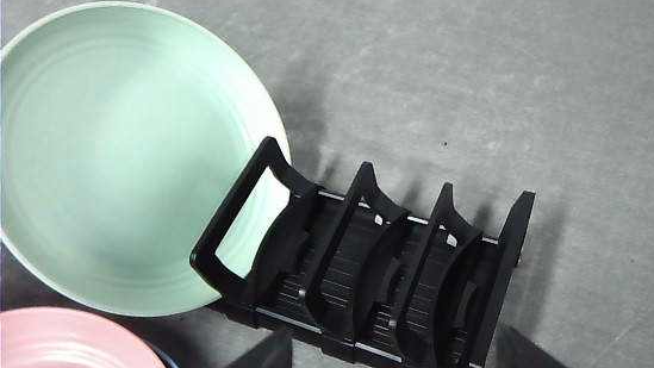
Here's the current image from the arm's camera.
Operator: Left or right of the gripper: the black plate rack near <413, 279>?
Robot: right
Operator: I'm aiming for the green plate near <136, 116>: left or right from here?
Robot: left
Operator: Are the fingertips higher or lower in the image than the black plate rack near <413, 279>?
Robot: lower
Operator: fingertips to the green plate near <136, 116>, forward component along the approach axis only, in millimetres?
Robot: 256 millimetres
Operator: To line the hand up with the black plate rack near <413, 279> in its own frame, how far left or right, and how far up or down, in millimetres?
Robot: right 13 millimetres / down 74 millimetres
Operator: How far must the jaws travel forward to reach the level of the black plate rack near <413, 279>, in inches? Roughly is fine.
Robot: 7 inches
